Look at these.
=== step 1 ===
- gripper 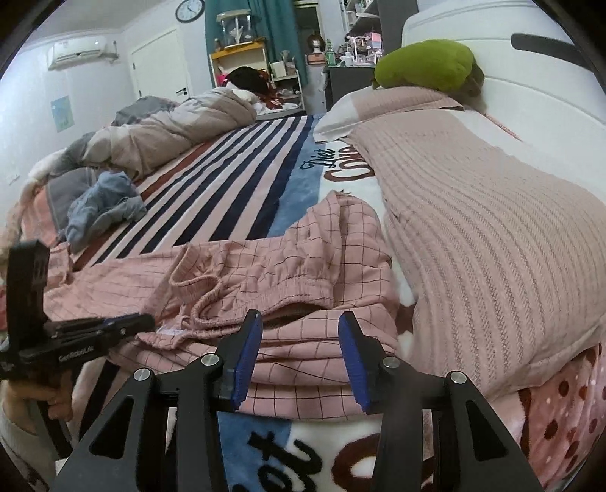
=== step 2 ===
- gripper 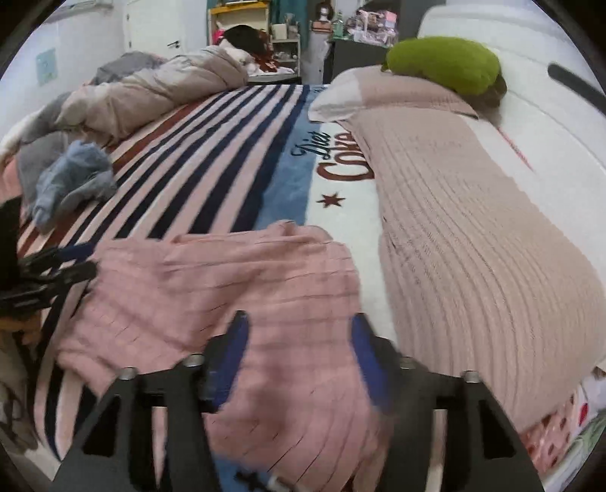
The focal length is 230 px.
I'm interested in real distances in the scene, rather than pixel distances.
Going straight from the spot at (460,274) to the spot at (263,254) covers 17 cm.
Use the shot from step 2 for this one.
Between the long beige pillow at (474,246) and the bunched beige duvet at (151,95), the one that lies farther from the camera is the bunched beige duvet.
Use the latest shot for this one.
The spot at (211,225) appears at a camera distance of 30 cm.
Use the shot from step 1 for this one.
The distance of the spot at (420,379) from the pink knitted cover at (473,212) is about 18 cm.
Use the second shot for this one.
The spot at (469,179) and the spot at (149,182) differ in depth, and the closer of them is the spot at (469,179).
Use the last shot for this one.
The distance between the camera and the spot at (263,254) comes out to 19 cm.
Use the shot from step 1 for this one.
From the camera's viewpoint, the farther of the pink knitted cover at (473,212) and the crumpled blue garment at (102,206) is the crumpled blue garment.
